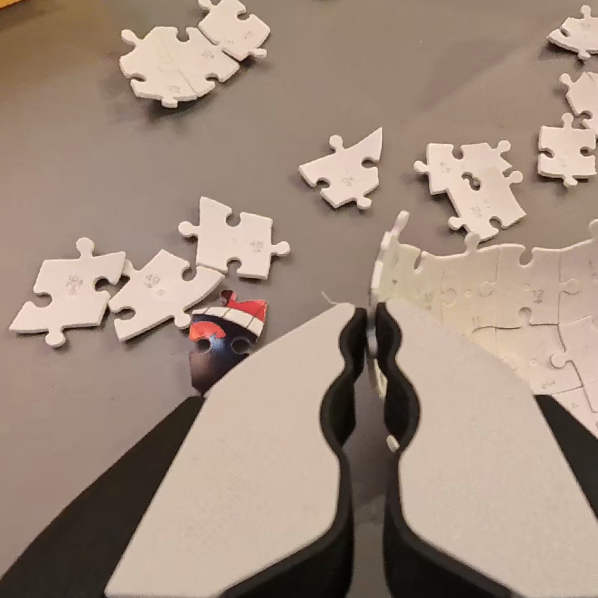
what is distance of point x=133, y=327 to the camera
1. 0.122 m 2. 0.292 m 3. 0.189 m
3.
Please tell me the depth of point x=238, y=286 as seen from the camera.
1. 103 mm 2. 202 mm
2.
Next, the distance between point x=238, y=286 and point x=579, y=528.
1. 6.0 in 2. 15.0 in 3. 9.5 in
1.
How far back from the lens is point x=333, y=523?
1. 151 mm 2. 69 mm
2.
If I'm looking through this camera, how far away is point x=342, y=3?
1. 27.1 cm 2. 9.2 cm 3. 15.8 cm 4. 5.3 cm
1.
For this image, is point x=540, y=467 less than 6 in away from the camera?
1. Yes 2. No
1.
